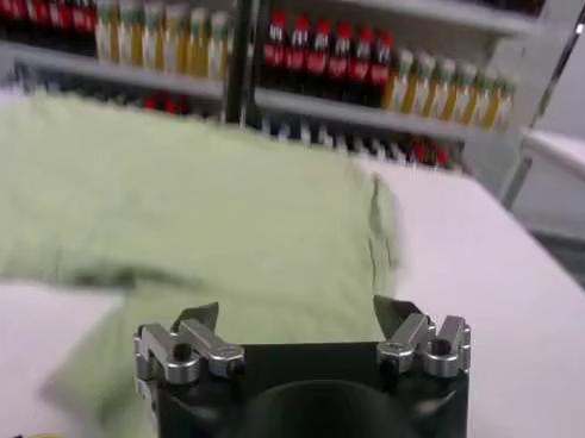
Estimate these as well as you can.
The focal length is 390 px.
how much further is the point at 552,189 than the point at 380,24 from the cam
Approximately 0.97 meters.

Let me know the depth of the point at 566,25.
Estimated at 1.19 meters.

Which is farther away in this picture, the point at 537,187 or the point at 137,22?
the point at 537,187

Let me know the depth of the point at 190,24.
The depth is 1.21 meters.

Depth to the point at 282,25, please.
It's about 1.18 meters away.

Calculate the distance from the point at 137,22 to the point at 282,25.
Looks like 0.45 meters.

